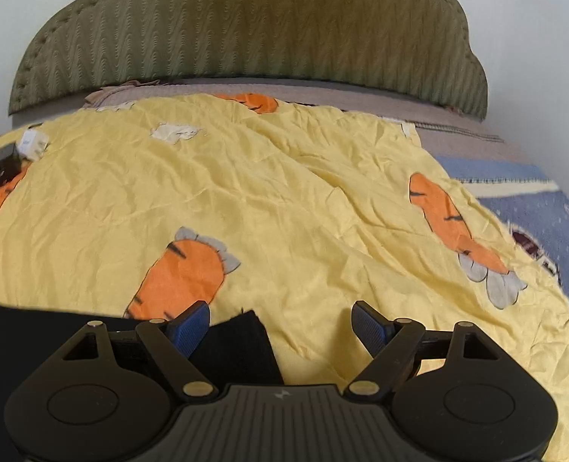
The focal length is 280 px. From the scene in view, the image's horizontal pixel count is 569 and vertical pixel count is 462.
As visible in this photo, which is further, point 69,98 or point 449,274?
point 69,98

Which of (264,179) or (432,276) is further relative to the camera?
(264,179)

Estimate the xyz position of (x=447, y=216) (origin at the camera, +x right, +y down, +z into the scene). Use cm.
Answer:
(20.7, -2.0, 31.7)

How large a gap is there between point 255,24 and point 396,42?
0.56 metres

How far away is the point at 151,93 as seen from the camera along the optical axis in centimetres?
60.0

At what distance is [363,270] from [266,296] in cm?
6.6

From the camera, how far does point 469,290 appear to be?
0.20 meters

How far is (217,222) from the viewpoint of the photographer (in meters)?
0.20

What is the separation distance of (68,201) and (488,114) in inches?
77.31

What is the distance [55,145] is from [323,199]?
1.199 feet

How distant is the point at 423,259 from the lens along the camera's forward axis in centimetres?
22.7

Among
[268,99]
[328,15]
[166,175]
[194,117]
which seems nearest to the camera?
[166,175]

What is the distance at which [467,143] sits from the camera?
0.71 meters

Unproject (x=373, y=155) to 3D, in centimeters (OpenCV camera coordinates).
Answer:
(12.7, -10.8, 38.1)

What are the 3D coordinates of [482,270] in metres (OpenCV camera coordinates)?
(0.182, 0.035, 0.212)

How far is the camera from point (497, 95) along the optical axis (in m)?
1.20

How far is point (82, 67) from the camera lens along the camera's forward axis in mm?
566

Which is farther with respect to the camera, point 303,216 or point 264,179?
point 264,179

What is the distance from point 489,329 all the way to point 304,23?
0.93 m

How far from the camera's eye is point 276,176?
0.29 m

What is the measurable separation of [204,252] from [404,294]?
132 millimetres

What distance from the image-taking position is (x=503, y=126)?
1227mm

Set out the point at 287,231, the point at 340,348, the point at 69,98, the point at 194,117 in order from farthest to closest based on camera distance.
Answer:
the point at 69,98 > the point at 194,117 > the point at 287,231 > the point at 340,348
